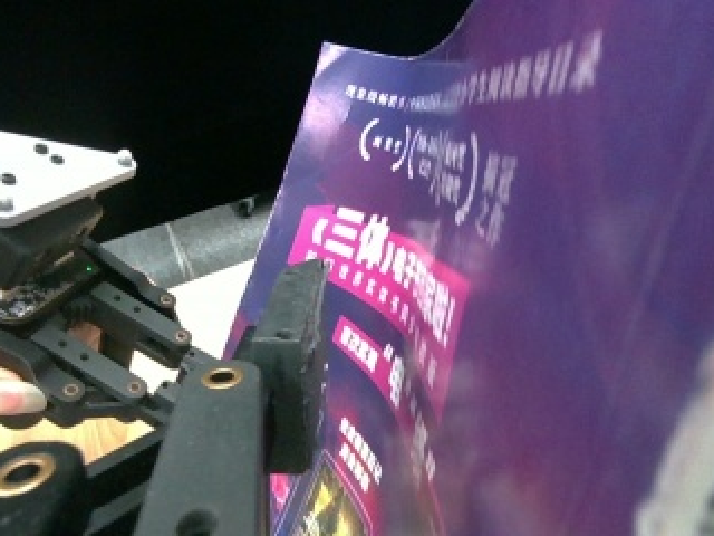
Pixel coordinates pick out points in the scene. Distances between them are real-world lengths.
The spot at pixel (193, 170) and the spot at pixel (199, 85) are 23.7 centimeters apart.
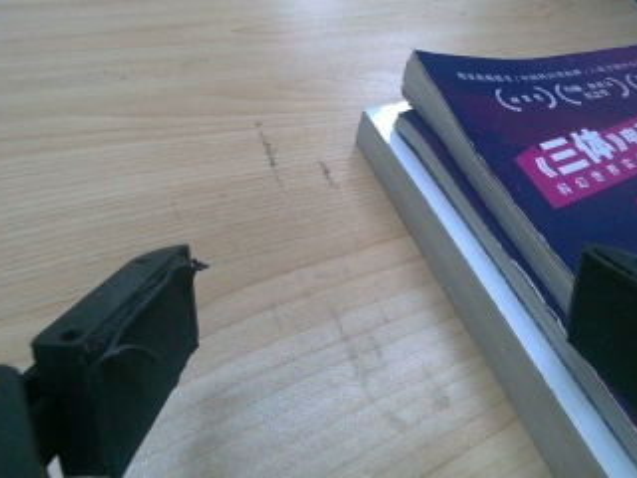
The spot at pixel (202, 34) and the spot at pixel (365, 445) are 22.2 centimeters apart.
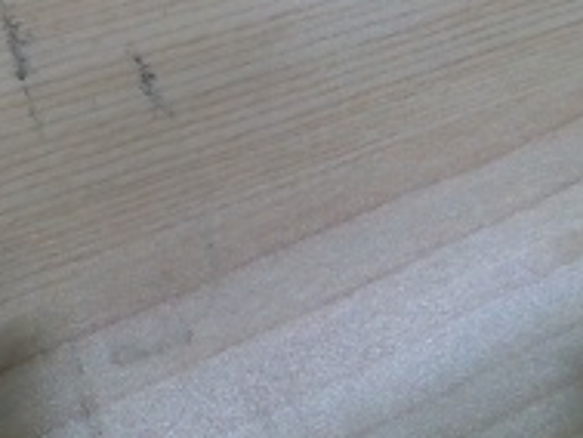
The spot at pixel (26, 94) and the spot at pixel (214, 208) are 4.2 centimeters apart.
